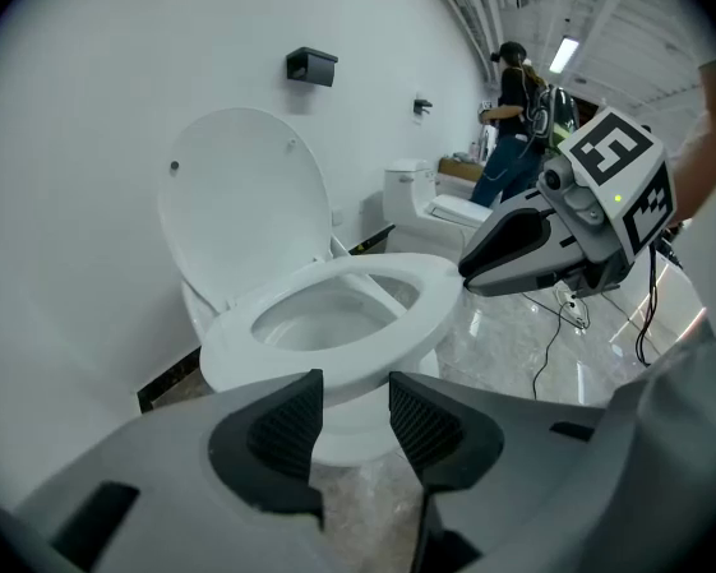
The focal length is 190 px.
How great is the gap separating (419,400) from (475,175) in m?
2.42

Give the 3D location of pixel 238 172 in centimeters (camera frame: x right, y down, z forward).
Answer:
(-24.3, -23.0, 31.6)

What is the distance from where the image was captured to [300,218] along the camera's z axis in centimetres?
44.3

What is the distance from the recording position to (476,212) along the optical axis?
889mm

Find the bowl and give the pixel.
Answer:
(331,328)

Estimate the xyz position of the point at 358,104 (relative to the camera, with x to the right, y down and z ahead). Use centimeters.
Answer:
(0.7, -93.8, 75.9)

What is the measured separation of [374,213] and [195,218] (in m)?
1.19

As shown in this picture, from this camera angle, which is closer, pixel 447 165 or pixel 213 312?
pixel 213 312

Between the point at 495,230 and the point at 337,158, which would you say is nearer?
the point at 495,230

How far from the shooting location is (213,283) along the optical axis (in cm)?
34.8

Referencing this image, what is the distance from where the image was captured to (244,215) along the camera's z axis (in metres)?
0.36

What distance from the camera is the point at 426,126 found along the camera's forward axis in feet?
4.51

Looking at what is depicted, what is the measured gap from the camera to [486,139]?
3124 mm

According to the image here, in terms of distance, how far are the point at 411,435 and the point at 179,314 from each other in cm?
82.8

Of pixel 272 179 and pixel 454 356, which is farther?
pixel 454 356

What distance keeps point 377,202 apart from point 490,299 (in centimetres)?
98.5

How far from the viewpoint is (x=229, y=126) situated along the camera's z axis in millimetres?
263

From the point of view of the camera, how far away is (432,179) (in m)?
1.12
